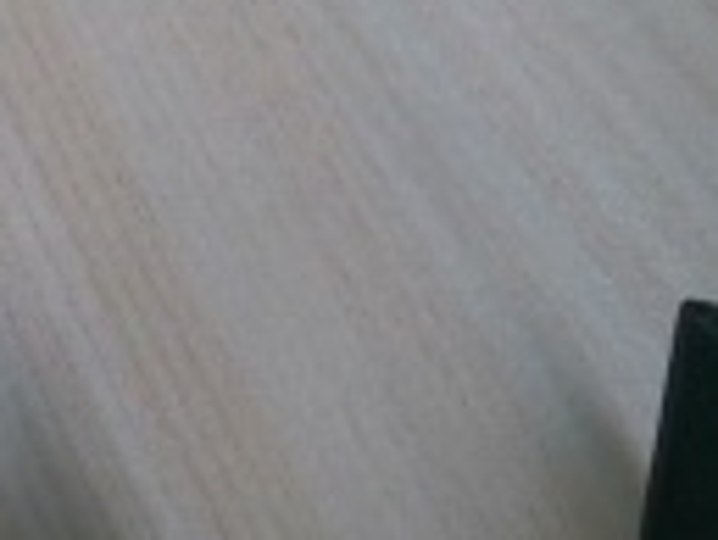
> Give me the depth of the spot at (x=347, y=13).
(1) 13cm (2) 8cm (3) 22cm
(1) 13cm
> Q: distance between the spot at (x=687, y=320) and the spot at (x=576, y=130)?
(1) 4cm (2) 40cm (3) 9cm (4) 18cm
(1) 4cm
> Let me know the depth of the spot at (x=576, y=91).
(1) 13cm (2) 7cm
(1) 13cm
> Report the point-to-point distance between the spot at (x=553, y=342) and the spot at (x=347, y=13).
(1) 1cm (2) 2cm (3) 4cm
(3) 4cm
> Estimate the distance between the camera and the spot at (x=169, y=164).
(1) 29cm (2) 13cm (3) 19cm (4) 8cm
(2) 13cm
